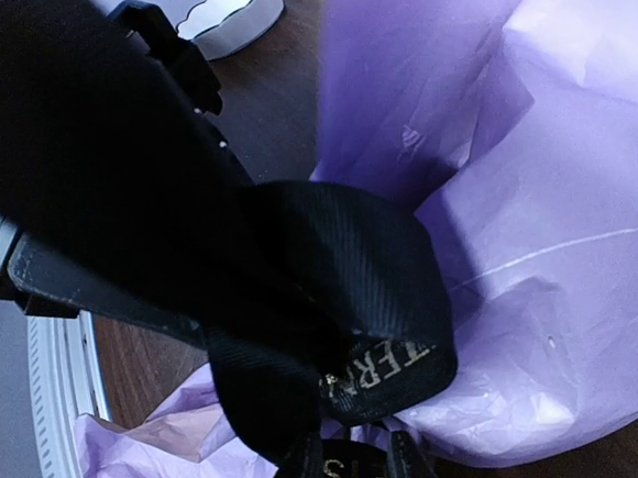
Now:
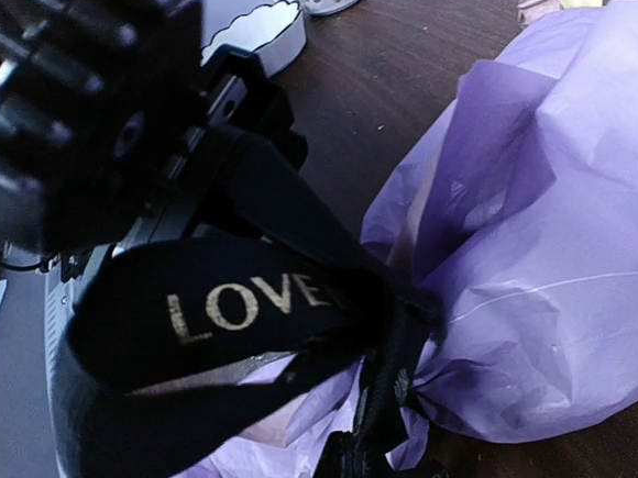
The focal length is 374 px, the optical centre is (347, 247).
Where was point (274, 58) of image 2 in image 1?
[250, 25]
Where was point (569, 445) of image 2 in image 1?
hidden
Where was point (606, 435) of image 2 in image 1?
hidden
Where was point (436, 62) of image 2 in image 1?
hidden
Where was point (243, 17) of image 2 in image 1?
out of view
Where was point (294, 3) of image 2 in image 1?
out of view
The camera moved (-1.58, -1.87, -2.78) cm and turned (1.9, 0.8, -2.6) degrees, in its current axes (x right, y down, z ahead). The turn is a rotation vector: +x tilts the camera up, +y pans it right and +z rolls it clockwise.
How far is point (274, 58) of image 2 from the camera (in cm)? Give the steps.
Same point in image 1: (250, 25)
Lens distortion: too large to triangulate
Depth by eye ~ 36.3 cm
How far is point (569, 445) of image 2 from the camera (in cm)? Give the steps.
Same point in image 1: hidden, so can't triangulate
Depth by eye ~ 14.3 cm
